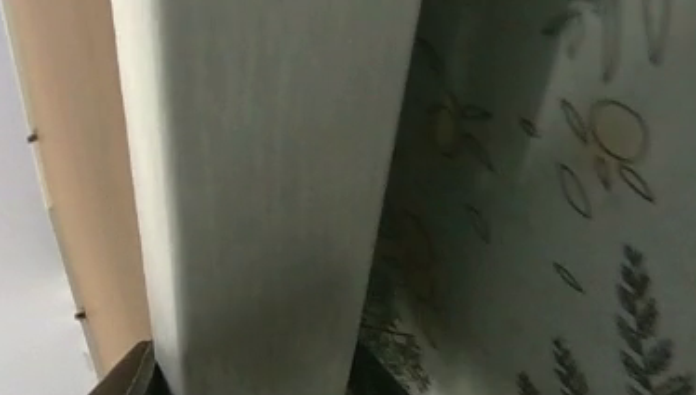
Depth to pixel x=646, y=122, please. About 8.9 cm.
Is pixel x=533, y=312 in excess of 17 cm from the lens? Write 1 for yes and 0 for no. 0
ok so pixel x=667, y=34 and pixel x=455, y=272, which one is further away from the camera in this shot It would be pixel x=455, y=272.
Measure pixel x=533, y=312 to pixel x=455, y=272, straight line. It's about 1.8 cm.
Camera-to-pixel x=495, y=306 range? Roughly 12.3 cm from the viewpoint.
Estimate the real-world distance between pixel x=667, y=34 and pixel x=419, y=207. About 5.7 cm, straight-line.
Judging from the image, how far is pixel x=646, y=122 from pixel x=495, y=306? I'd say 4.3 cm.
